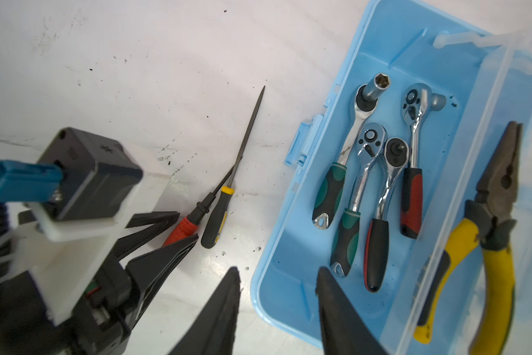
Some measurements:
If an outpainting tool extended the scene outward past the yellow-handled pliers located at (484, 228), away from the blue latch located at (306, 142), which border would grow, right or left?

right

If a tape measure were stretched from the blue latch located at (306, 142) to the yellow-handled pliers located at (484, 228), which way would it unroll in the image, left or right?

right

